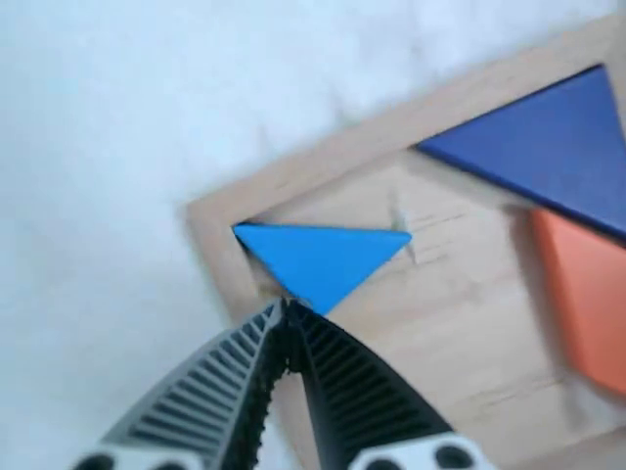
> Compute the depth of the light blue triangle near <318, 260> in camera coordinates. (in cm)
approximately 12.2 cm
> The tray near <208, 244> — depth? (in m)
approximately 0.124 m
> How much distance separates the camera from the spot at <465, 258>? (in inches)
approximately 4.8 in
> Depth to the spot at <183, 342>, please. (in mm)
approximately 130 mm
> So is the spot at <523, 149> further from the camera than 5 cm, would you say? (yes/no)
yes
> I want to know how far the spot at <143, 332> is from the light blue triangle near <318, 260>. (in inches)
approximately 2.2 in
